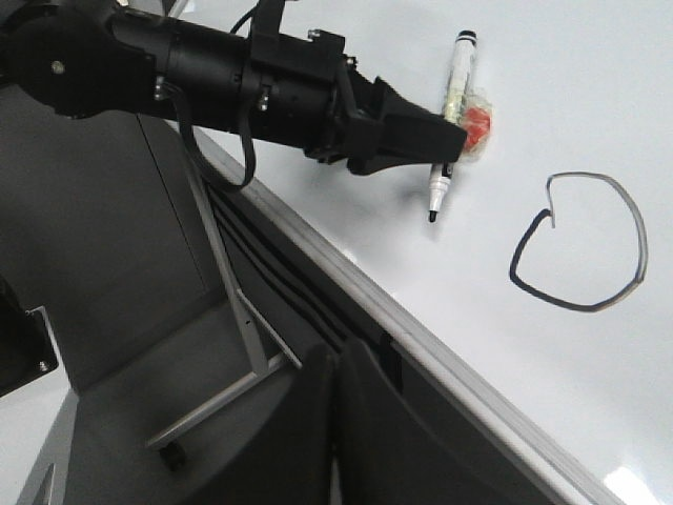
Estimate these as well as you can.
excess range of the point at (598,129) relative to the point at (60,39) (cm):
7
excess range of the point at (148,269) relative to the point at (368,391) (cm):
106
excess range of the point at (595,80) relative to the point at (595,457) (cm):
4
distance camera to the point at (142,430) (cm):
123
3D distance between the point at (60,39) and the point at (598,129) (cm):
30
